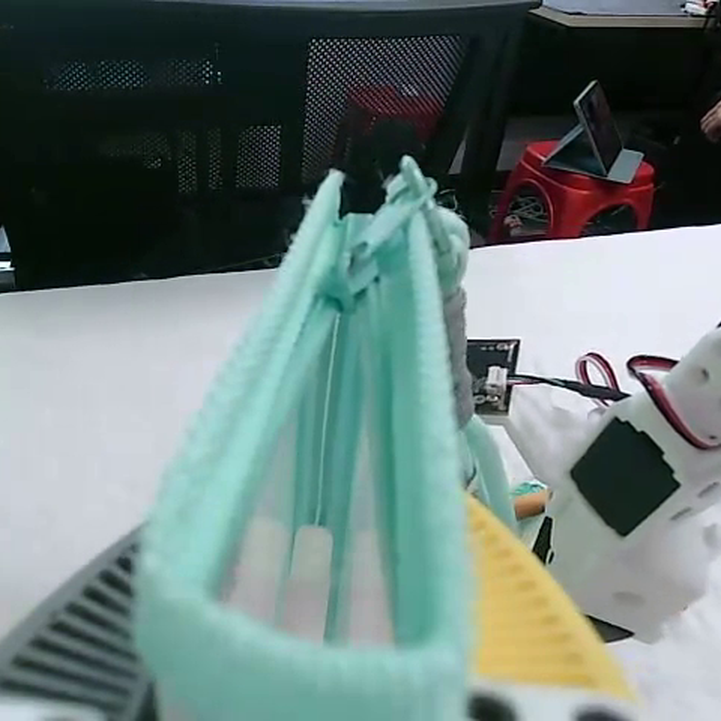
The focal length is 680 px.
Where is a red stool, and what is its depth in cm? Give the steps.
Location: (573, 196)
Opposite edges: (504, 193), (652, 184)
Size in the image = √((652 - 504)² + (193 - 184)²) = 148 px
Real size ≈ 33.6 cm
Distance from the camera = focal length · real size / size in the image = 680 · 33.6 / 148 = 154.4 cm
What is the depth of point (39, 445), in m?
0.385
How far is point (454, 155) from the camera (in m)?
0.688
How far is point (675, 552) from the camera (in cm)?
26.4
